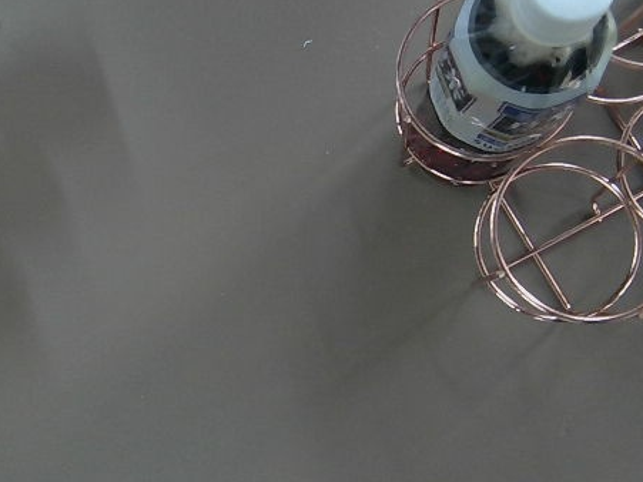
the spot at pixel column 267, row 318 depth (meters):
0.43
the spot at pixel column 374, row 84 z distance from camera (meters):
0.44
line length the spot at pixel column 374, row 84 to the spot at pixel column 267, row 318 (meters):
0.17
